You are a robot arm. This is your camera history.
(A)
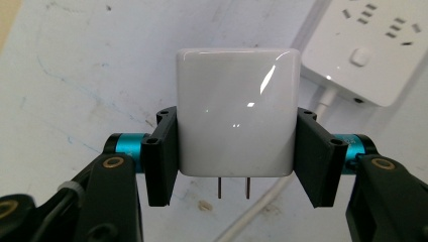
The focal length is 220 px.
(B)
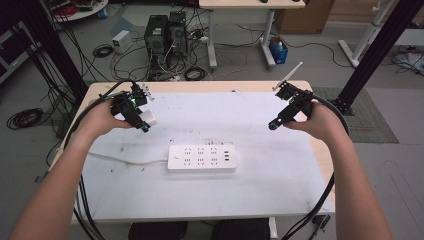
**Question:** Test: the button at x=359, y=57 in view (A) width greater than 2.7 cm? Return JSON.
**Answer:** {"result": false}

